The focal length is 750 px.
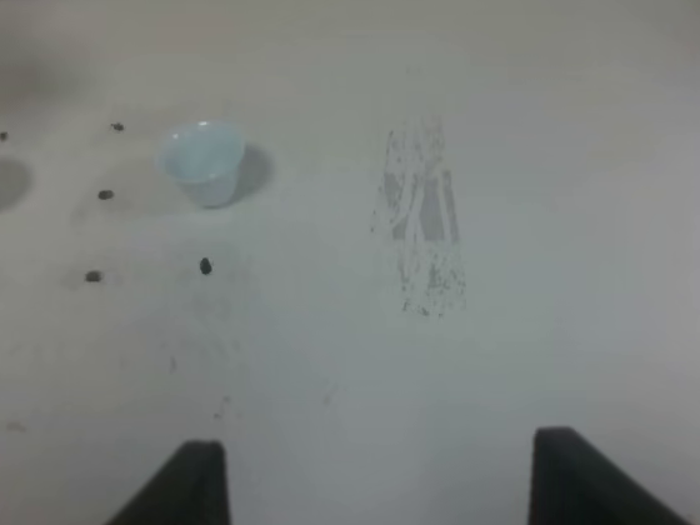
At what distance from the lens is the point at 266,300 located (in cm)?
44.5

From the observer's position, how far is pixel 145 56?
613 mm

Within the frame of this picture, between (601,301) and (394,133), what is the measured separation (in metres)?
0.190

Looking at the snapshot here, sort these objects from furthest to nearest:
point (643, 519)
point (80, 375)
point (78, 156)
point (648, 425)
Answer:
point (78, 156) → point (80, 375) → point (648, 425) → point (643, 519)

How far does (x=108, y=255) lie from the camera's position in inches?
18.80

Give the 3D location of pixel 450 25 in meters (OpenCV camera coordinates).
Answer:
(0.081, -0.190, 0.613)

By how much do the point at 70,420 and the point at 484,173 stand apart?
0.970 ft

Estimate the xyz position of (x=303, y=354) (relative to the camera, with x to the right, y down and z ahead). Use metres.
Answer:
(-0.026, 0.051, 0.419)

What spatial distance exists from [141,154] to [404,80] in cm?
20.1

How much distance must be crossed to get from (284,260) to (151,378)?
0.107 m

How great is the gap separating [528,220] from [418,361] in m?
0.126

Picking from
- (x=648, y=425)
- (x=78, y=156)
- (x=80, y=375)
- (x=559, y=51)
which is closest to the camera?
(x=648, y=425)

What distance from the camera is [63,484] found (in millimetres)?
103

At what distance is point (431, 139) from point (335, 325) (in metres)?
0.169

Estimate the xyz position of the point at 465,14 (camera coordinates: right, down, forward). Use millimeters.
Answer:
(94, -201, 621)

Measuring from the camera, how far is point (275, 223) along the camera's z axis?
1.594ft

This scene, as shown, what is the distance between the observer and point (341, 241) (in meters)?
0.471

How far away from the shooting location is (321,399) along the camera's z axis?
1.311 ft

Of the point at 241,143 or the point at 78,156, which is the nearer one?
the point at 241,143

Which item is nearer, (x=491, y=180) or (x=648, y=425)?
(x=648, y=425)

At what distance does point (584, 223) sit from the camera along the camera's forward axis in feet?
1.538

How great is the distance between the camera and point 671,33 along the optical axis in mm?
589

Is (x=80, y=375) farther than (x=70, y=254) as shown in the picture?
No
